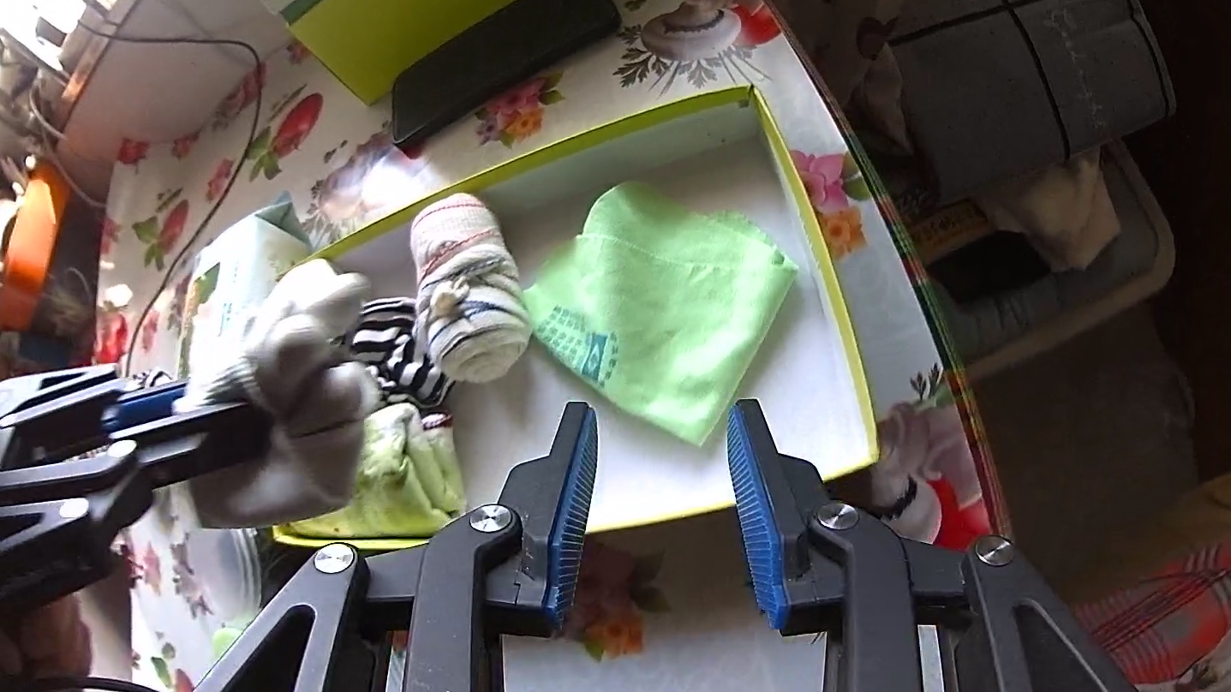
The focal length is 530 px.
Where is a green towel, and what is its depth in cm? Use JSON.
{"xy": [660, 303], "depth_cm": 20.6}
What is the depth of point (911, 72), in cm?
39.9
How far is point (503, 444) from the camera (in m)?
0.21
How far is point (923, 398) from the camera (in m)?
0.17
